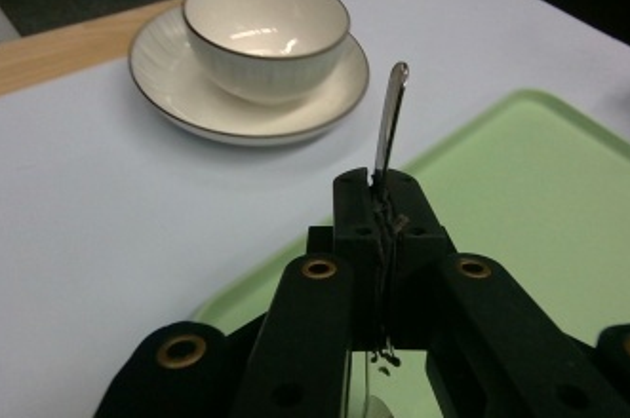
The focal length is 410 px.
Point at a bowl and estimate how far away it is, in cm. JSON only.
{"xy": [267, 21], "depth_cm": 32.9}
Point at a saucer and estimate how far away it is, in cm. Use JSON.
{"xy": [233, 120], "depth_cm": 31.1}
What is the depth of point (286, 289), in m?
0.069
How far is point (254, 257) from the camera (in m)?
0.250
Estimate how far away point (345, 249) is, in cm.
8.2
